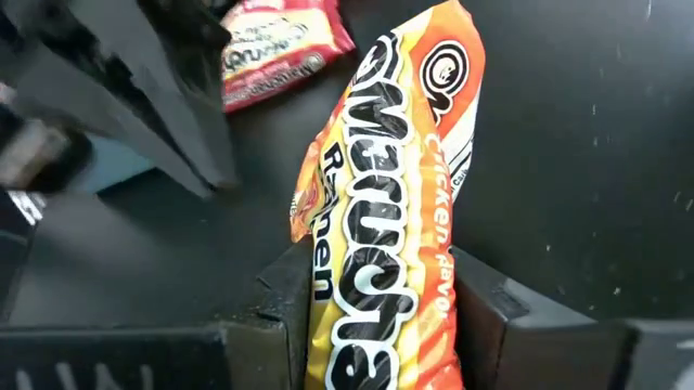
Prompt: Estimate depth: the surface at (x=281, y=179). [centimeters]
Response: about 24.3 centimeters

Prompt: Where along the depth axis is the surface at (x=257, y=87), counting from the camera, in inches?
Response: about 11.0 inches

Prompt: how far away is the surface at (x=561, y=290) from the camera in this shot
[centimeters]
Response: about 13.7 centimeters

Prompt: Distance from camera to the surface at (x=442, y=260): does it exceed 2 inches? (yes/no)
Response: yes

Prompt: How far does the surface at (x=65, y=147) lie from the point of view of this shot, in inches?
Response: about 6.8 inches

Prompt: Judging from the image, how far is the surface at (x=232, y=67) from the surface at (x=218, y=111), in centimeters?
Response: about 15.8 centimeters

